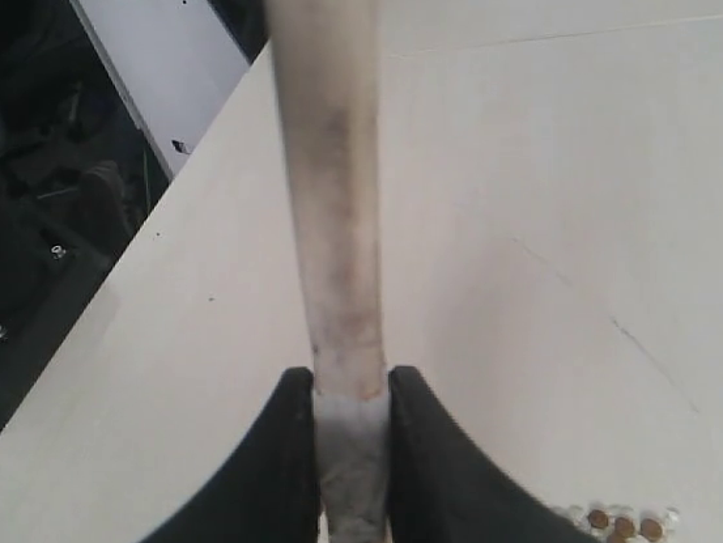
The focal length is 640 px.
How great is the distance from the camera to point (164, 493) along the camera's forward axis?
0.327 m

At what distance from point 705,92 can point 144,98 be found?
41.69 inches

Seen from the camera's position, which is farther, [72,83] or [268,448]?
[72,83]

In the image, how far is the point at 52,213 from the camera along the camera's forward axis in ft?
5.926

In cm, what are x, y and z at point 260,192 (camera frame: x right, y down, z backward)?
(-8.0, -6.2, -50.5)

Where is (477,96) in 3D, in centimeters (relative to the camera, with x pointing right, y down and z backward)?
(9.9, -14.9, -54.4)

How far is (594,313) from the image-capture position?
0.356m

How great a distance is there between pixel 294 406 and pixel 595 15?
612 mm

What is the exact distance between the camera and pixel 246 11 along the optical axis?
110.7 centimetres

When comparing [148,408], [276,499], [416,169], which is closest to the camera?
[276,499]

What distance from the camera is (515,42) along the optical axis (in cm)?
59.9

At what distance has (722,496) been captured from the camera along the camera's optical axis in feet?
0.907

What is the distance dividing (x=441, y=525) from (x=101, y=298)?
42.2 centimetres

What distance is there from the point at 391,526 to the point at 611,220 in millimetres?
338

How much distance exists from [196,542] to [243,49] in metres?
1.215

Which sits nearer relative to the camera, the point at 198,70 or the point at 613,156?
the point at 613,156

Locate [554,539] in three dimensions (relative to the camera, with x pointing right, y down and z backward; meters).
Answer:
(0.020, 0.027, -0.069)

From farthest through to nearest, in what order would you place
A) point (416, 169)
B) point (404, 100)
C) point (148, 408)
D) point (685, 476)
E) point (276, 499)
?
point (404, 100), point (416, 169), point (148, 408), point (685, 476), point (276, 499)

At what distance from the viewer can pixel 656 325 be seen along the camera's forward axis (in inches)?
13.49

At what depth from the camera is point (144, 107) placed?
50.19 inches

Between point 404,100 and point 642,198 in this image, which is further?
point 404,100

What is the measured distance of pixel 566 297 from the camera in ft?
1.204
